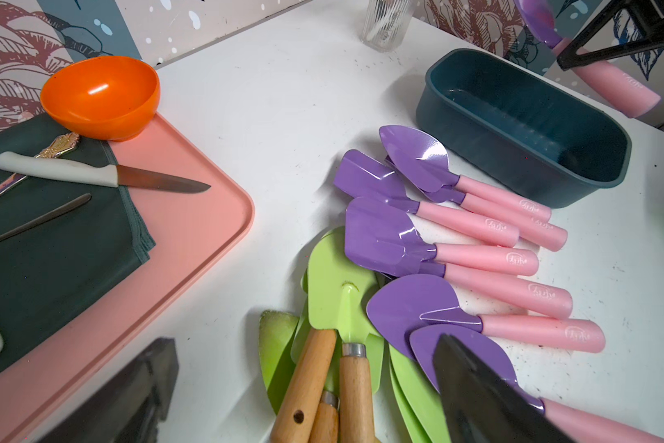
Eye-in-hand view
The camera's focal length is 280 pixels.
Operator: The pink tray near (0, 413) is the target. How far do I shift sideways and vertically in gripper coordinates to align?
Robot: left by 20.9 cm / down by 12.4 cm
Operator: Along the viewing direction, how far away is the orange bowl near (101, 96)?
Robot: 33.1 cm
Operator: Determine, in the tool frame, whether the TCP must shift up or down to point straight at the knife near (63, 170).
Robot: down
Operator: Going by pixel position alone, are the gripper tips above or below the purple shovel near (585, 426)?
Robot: above
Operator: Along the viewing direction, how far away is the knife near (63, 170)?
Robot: 28.0 cm
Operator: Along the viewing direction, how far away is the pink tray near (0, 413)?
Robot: 18.9 cm
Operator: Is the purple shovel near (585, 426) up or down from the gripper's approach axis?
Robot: down
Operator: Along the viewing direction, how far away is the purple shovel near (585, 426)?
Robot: 20.8 cm
